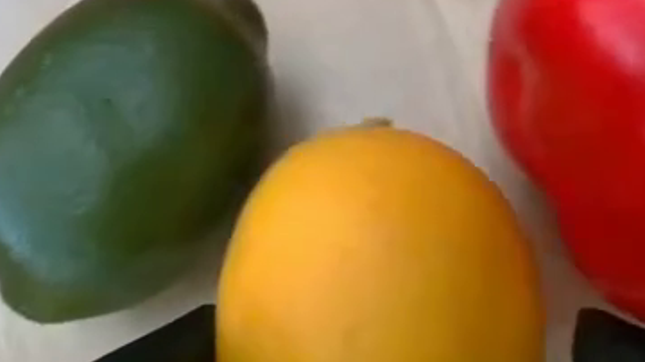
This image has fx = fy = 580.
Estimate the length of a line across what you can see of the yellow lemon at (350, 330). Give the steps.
Actual span ~ 5.3 cm
Edges: (215, 330), (543, 330)
Apparent span = 543 - 215 = 328 px
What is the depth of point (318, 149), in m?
0.095
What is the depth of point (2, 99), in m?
0.114
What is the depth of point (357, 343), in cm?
8.0
